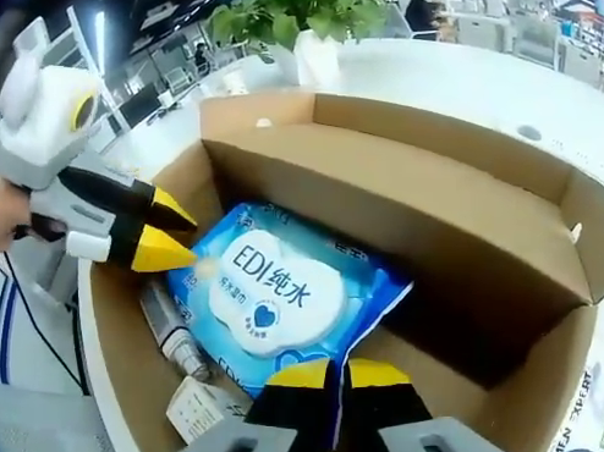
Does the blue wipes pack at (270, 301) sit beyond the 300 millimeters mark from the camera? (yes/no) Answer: No
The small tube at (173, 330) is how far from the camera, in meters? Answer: 0.165 meters
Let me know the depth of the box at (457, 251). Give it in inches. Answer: 3.5 inches
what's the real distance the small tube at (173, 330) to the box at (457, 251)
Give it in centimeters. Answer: 19.0 centimeters
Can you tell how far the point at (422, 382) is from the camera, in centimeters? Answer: 11.7 centimeters
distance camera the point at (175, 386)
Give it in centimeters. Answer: 13.7 centimeters
